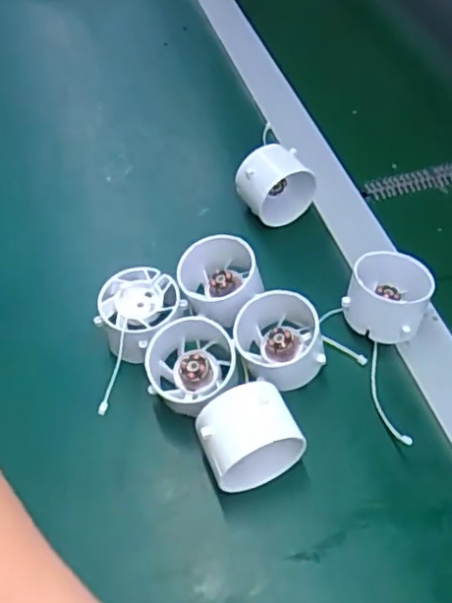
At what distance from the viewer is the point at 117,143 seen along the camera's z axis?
0.546 meters

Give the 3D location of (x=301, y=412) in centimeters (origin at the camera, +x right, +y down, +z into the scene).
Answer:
(4.5, 6.5, 37.5)

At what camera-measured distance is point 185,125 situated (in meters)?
0.549

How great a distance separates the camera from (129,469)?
36.9 centimetres

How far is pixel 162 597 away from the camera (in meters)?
0.325

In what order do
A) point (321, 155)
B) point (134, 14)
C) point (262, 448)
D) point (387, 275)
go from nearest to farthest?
point (262, 448) → point (387, 275) → point (321, 155) → point (134, 14)

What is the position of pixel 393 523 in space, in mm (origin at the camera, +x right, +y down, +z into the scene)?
(88, 116, 334)

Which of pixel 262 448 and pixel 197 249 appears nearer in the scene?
pixel 262 448

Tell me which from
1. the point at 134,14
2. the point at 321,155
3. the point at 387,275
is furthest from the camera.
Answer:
the point at 134,14

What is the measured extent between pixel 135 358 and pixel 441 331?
0.200 meters

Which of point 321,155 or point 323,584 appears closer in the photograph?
point 323,584

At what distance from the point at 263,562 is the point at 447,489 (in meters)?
0.107

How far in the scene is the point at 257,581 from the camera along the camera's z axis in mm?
326

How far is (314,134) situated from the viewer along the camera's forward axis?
45.3cm

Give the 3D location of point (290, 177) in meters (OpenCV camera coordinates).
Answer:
(0.047, -0.090, 0.448)

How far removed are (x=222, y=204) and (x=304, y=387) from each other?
170 mm

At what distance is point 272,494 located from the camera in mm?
349

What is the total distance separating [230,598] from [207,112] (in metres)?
0.392

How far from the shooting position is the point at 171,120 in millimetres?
553

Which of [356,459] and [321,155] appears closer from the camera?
[356,459]

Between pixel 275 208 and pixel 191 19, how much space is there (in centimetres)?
29.2

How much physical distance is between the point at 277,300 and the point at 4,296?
23.4cm

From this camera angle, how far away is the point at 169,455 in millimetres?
366
